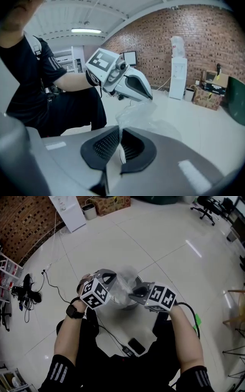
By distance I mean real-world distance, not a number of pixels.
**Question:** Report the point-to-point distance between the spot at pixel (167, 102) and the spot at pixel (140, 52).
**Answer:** 165.8cm

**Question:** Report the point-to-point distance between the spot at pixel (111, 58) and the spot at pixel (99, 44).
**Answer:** 407.3cm

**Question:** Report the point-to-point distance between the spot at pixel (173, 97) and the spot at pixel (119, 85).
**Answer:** 148.4cm

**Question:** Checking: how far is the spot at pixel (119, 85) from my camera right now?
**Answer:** 16.4cm

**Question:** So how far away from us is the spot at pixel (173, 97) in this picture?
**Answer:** 113.4cm

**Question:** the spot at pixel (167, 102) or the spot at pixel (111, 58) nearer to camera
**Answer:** The spot at pixel (111, 58)

